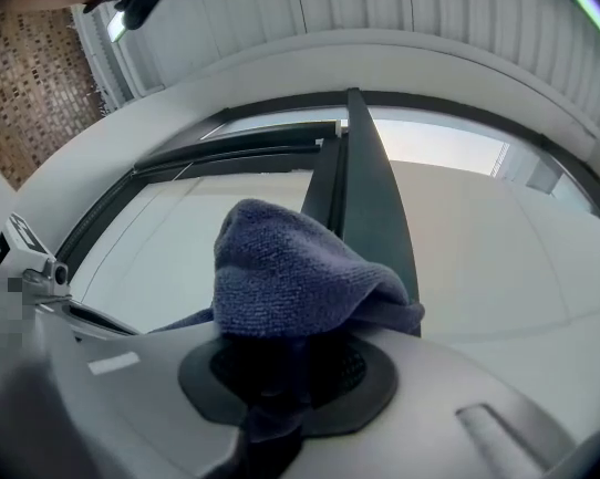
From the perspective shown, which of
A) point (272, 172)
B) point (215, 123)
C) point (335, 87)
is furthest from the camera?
point (215, 123)

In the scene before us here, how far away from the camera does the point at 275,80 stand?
0.834m

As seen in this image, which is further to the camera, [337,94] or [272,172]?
[337,94]

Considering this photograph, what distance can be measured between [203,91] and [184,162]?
937mm

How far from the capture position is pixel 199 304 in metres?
0.227

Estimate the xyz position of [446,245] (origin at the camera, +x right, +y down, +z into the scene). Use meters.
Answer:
(0.241, 0.012, 0.229)

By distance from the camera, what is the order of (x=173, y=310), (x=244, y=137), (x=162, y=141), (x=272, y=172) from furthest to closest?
1. (x=162, y=141)
2. (x=272, y=172)
3. (x=244, y=137)
4. (x=173, y=310)

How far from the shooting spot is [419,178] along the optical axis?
1.101ft

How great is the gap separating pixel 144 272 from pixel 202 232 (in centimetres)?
15.9

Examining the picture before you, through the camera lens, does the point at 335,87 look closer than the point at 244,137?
No

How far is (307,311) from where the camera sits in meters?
0.071

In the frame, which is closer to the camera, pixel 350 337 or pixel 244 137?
pixel 350 337

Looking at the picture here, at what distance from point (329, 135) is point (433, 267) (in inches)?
11.95

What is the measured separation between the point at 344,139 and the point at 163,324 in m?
0.466

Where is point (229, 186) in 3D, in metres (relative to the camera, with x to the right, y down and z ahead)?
(-0.189, -0.143, 0.416)

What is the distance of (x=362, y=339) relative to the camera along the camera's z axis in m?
0.070

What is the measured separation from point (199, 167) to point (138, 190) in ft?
1.422

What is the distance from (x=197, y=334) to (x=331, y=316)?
0.061m

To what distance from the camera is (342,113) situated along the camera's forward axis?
2.831 feet

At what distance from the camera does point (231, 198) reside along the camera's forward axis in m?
0.381

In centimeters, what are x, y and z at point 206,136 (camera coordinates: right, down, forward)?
(-62.2, -68.7, 91.3)

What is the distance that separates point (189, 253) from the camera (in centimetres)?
29.2

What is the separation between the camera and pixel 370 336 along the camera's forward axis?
0.071 metres
